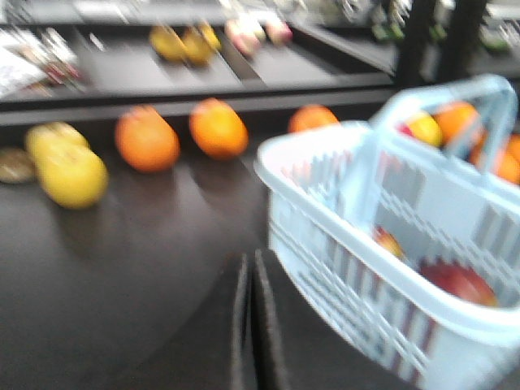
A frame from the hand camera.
Which way should the apple be pushed to move it toward the nearest side edge of the photo, right or left?
Left
Which side border of the image, left or right, has more space between it and the apple?
Right
After mirroring the image top-to-bottom, is the basket located at (344, 179) on the right or left side?
Right
